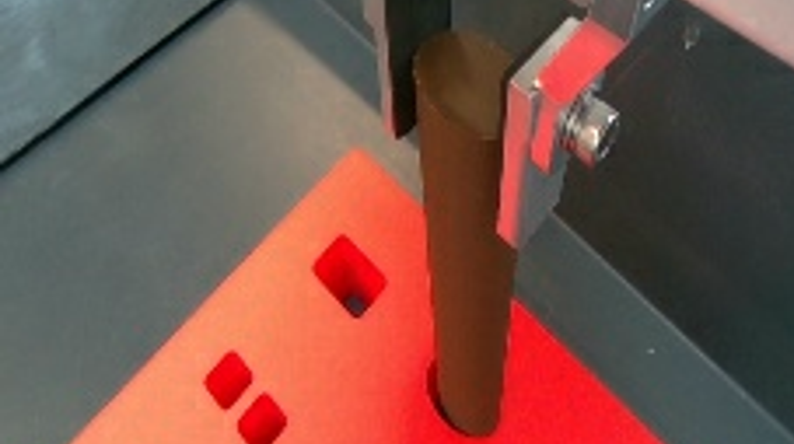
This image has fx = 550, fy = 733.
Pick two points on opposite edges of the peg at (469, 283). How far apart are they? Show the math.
True size: about 14.1 cm
Opposite edges: (461, 36), (475, 434)
Size in the image = sqrt((475 - 461)^2 + (434 - 36)^2) = 398 px
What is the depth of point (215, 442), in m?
0.248
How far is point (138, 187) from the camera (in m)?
0.365
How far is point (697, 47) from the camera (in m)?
0.253
